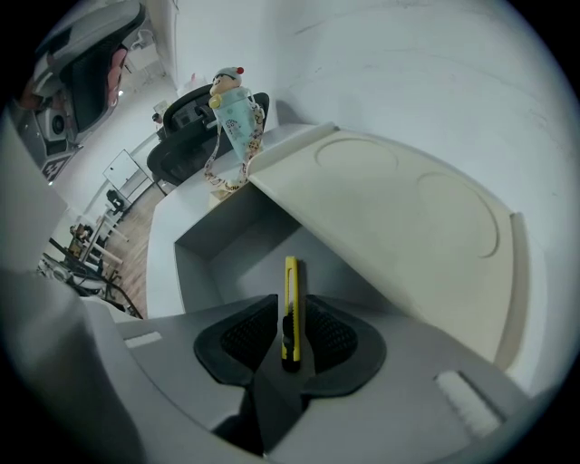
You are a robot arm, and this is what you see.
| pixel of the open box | (x=227, y=240) |
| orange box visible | false |
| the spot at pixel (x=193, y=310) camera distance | 8.2 cm |
